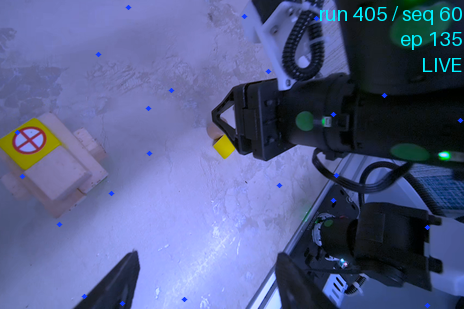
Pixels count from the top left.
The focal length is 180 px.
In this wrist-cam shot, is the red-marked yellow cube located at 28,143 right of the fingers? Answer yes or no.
No
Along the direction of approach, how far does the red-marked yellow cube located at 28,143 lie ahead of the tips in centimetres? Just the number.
6.5
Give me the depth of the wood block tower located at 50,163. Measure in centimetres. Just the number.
14.2
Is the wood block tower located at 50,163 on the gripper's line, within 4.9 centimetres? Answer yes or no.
No
